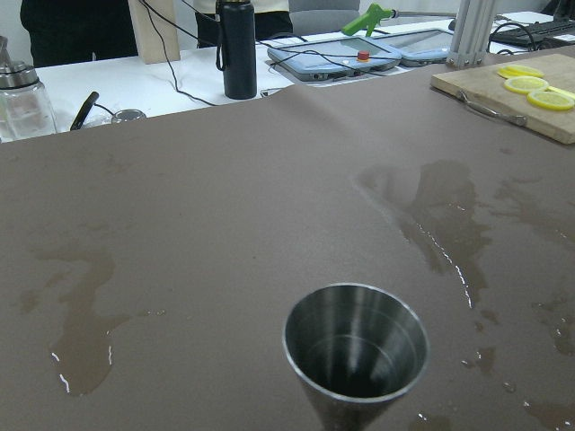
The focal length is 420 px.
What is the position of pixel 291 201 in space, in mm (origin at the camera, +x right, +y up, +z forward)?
(3, 16, 405)

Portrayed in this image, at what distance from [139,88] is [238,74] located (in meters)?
0.241

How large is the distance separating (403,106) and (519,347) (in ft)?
1.358

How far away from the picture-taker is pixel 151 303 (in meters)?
0.299

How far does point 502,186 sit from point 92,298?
39.9 centimetres

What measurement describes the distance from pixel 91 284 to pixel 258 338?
0.137m

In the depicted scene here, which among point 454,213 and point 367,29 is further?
point 367,29

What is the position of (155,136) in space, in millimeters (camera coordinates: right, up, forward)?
(-163, 101, 515)

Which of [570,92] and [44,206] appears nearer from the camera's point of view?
[44,206]

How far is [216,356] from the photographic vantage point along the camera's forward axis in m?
0.265

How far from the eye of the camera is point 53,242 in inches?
13.81

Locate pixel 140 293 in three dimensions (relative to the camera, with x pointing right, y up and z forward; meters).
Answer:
(-0.108, -0.055, 0.307)

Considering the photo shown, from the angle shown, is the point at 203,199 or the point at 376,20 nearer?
the point at 203,199

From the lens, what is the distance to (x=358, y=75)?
1026mm

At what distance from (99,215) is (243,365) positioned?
0.695 ft

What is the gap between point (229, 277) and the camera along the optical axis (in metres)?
0.322

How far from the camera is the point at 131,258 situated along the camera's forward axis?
13.27 inches

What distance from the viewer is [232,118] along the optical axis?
1.839ft

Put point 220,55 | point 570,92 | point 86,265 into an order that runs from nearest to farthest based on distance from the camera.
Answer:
point 86,265 → point 570,92 → point 220,55

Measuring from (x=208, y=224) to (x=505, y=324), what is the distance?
247 mm

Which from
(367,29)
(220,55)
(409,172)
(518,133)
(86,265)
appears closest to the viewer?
(86,265)

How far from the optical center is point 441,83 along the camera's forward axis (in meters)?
0.652

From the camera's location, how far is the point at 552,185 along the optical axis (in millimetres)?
438
